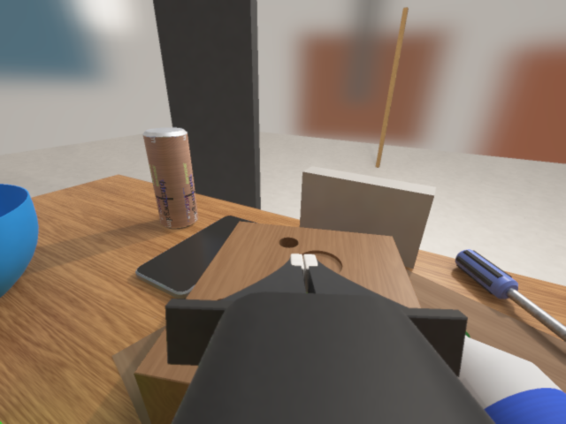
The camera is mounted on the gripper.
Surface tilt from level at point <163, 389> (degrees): 90°
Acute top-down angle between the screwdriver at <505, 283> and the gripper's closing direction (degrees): 80°
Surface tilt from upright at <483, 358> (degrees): 55°
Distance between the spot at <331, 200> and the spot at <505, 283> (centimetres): 18.9 cm
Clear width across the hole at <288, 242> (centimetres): 1.8 cm
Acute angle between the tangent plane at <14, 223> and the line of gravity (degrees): 2°
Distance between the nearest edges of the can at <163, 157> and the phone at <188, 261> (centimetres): 2.7 cm
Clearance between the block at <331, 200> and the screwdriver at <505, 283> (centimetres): 3.9 cm
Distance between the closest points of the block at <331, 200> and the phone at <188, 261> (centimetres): 4.4 cm
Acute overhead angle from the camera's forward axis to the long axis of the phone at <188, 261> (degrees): 28°
